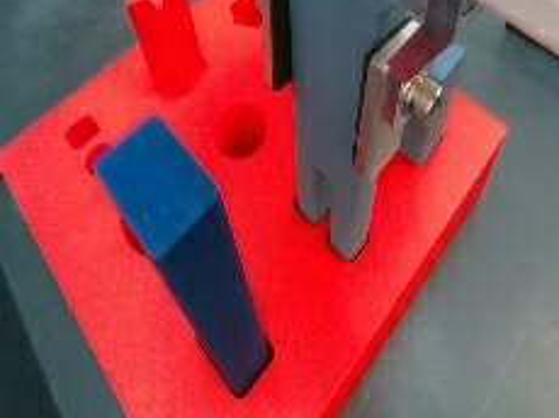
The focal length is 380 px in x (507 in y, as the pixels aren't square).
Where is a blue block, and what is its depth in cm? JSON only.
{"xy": [171, 205], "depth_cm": 9.4}
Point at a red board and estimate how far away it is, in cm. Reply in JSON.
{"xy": [324, 317], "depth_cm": 18.5}
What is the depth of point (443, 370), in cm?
21.9
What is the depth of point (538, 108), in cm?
30.5
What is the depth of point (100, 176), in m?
0.099
